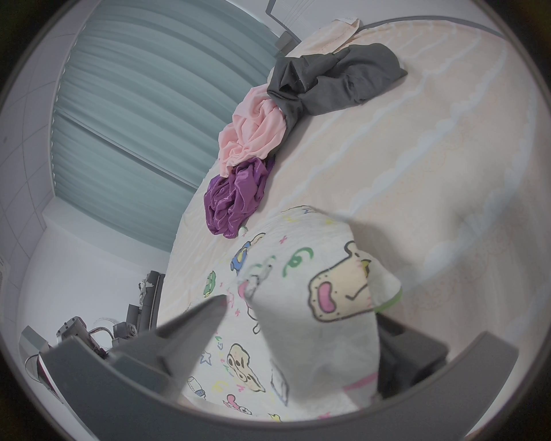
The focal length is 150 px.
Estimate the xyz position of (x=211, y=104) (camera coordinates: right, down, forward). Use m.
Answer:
(-0.567, -1.037, 1.052)

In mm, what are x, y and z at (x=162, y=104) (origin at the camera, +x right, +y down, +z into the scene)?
(-1026, -1060, 923)

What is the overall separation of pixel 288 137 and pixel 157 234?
2578 millimetres

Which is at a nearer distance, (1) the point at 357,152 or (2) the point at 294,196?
(1) the point at 357,152

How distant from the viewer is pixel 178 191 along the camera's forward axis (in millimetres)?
1598

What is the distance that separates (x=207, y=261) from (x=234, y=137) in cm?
29.4

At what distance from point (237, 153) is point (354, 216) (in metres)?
0.24

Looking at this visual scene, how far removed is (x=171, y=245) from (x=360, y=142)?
9.340 feet

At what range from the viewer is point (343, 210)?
13.5 cm

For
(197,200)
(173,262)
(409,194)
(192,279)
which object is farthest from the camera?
(197,200)

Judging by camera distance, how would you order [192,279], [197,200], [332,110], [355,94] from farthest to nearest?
[197,200]
[192,279]
[332,110]
[355,94]

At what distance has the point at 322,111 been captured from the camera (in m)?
0.22

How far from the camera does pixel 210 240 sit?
0.39 meters

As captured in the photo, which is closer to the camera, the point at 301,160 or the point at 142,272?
the point at 301,160

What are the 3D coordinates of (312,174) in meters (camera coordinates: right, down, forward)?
(0.049, -0.062, 0.190)

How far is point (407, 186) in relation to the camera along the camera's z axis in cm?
9.4

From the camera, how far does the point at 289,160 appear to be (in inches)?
9.73

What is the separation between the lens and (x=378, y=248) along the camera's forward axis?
3.86 inches

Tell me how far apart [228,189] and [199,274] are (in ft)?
0.81

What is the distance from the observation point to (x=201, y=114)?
1.10 m

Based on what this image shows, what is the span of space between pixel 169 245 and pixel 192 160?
162.5cm

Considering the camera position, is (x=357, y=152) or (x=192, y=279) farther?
(x=192, y=279)

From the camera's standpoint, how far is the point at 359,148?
0.14m
